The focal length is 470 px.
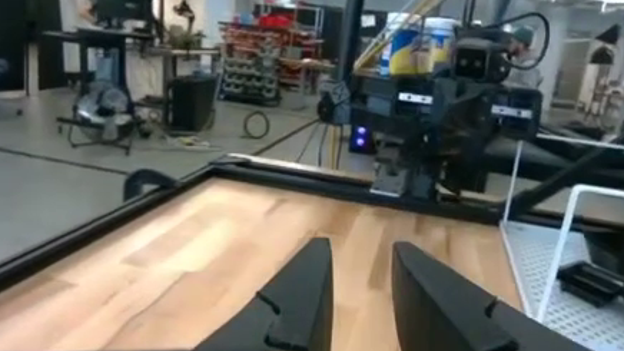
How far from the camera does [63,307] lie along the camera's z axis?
36.6 centimetres

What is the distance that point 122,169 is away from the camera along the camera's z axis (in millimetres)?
2852

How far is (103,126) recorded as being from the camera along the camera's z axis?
3.460 m

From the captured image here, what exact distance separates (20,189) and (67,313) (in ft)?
8.496

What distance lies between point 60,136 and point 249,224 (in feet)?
11.051

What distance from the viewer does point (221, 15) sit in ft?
13.772

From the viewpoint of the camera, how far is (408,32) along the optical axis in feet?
2.008

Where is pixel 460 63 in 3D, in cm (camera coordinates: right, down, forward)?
(18.1, -13.6, 56.1)

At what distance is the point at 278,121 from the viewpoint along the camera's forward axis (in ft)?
12.975

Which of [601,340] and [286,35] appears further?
[286,35]

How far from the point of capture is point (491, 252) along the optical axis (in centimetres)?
48.5

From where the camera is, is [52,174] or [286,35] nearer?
[52,174]

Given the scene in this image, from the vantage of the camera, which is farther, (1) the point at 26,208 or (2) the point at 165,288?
(1) the point at 26,208

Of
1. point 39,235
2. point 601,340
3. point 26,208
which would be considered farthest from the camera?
point 26,208

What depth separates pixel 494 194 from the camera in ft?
2.194

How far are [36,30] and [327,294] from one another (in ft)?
17.725

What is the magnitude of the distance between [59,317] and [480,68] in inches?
19.82

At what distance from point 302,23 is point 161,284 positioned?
13.050 ft

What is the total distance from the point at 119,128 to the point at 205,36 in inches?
47.57

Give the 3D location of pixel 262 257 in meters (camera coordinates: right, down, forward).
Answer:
(-0.048, 0.080, 0.455)

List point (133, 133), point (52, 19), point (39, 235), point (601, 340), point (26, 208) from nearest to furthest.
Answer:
point (601, 340) → point (39, 235) → point (26, 208) → point (133, 133) → point (52, 19)

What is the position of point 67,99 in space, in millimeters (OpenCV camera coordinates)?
(-2235, -695, 4294)

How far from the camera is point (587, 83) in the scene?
3.375m
